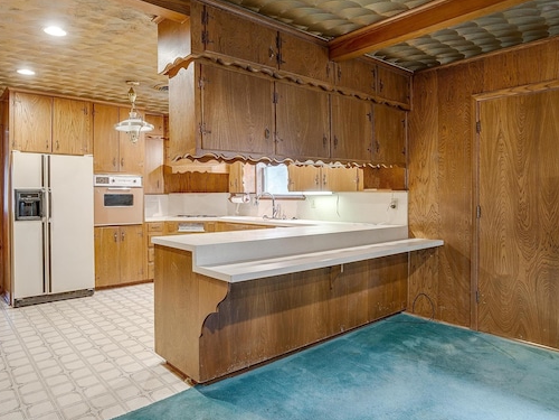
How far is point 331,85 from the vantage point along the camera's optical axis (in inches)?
132

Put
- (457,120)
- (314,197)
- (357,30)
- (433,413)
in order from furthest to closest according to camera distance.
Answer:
(314,197), (457,120), (357,30), (433,413)

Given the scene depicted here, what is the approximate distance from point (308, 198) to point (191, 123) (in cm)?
291

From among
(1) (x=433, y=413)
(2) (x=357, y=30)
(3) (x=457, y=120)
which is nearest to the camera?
(1) (x=433, y=413)

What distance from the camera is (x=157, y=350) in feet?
10.2

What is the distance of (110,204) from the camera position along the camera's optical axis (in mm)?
5306

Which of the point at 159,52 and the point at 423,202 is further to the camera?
the point at 423,202

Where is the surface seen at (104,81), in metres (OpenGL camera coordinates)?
(-2.00, 1.47, -4.30)

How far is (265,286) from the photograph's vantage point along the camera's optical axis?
3.02 m

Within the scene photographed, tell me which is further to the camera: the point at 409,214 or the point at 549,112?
the point at 409,214

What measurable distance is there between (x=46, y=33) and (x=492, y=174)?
13.2 ft

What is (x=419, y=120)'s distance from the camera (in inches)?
167

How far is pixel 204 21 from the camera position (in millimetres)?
2462

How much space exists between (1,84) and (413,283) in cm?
517

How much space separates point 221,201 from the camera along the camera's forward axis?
6697mm

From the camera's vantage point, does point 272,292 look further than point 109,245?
No

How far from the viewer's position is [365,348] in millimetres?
3399

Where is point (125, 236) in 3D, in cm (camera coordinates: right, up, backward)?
(-221, -38, -549)

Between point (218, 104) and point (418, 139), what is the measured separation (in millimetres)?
2463

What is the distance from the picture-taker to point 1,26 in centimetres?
283

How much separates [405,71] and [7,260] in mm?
5291

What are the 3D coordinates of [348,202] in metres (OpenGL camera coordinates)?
(0.82, 0.10, -4.83)

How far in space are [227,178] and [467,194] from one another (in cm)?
375
